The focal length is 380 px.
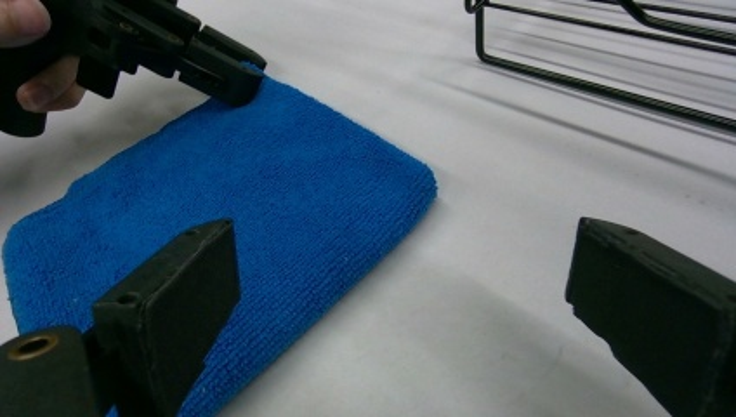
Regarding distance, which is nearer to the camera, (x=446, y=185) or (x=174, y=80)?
(x=446, y=185)

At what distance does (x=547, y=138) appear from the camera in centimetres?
17.1

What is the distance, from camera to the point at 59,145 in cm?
25.9

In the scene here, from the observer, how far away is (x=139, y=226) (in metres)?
0.18

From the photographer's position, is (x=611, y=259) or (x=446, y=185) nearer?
(x=611, y=259)

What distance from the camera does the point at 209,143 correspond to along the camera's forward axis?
0.668ft

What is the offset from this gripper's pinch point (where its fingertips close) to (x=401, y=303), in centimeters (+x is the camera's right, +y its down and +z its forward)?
(0.4, 2.9, 3.0)

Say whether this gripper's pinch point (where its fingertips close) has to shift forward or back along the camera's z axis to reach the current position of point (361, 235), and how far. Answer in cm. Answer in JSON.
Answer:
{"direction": "forward", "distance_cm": 3.9}

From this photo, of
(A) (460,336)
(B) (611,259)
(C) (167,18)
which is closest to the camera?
(B) (611,259)

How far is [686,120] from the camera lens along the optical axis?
160 millimetres

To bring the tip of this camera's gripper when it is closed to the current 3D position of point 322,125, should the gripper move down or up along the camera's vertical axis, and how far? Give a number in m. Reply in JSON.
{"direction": "up", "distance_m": 0.048}

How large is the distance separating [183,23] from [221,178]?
0.10 metres

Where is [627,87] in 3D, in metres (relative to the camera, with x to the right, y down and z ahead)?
(0.123, -0.057, 0.178)

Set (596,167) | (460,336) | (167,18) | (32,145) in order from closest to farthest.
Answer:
(460,336) < (596,167) < (167,18) < (32,145)

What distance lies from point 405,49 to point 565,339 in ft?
0.60

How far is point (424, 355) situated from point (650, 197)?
106 millimetres

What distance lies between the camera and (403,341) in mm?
134

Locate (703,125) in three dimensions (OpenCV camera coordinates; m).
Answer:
(0.141, -0.034, 0.157)

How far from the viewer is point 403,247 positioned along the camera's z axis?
15.5 cm

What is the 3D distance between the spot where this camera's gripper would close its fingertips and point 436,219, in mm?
51

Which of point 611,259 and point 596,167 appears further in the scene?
point 596,167

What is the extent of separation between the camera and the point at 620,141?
0.529 ft

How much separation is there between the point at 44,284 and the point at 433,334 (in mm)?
172

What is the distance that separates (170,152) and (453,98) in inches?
6.16

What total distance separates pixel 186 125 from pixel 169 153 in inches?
0.85

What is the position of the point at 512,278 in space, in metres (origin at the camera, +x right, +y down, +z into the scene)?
(0.053, 0.026, 0.138)

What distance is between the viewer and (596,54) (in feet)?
0.64
